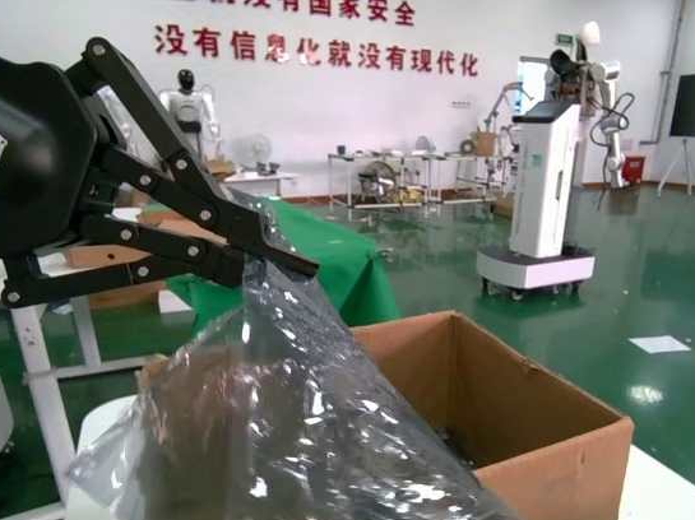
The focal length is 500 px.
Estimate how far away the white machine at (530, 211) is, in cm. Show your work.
True size: about 104.9 cm
Edges: (521, 116), (538, 287)
Apparent size = sqrt((538 - 521)^2 + (287 - 116)^2) = 172 px
Distance = focal length * true size / apparent size = 500 * 104.9 / 172 = 304.9 cm
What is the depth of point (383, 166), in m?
5.952
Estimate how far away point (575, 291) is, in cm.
342.3
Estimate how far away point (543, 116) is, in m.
2.918
